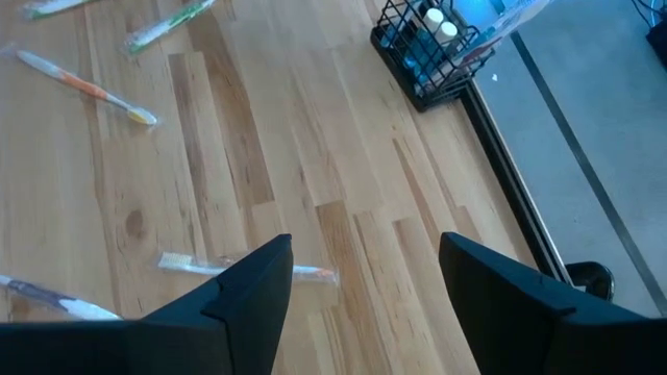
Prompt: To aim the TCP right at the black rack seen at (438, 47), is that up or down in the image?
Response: up

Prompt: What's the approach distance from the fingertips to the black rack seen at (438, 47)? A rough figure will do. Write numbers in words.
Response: thirty-eight centimetres

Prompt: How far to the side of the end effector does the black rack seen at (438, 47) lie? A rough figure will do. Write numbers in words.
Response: right by twelve centimetres

